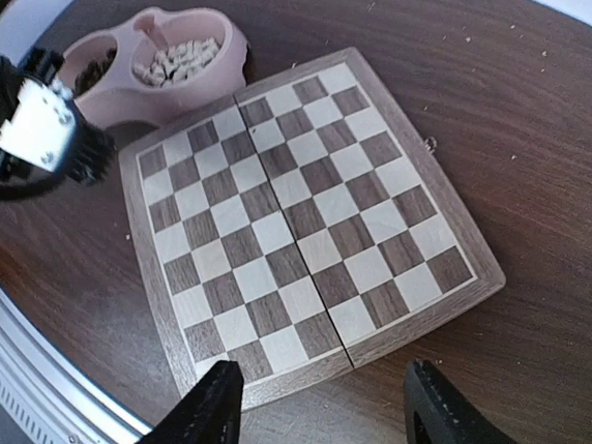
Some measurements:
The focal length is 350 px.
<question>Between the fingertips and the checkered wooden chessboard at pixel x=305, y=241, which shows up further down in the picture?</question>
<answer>The fingertips are further down in the picture.</answer>
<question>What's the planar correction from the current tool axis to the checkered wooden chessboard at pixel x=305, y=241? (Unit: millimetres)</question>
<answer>It's 11 millimetres to the left and 64 millimetres down in the gripper's frame.</answer>
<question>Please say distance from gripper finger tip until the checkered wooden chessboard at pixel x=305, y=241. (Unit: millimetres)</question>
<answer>I'd put it at 194 millimetres.</answer>
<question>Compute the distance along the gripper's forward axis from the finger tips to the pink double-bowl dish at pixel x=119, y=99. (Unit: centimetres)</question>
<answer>30.9 centimetres.</answer>
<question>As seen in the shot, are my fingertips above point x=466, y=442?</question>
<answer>Yes.</answer>
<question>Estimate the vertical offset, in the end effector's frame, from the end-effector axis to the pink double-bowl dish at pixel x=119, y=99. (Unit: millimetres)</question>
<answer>In the gripper's frame, the vertical correction needed to align with the pink double-bowl dish at pixel x=119, y=99 is 43 millimetres up.</answer>
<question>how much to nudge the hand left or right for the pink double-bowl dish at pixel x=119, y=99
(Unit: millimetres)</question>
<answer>Approximately 234 millimetres to the left.</answer>
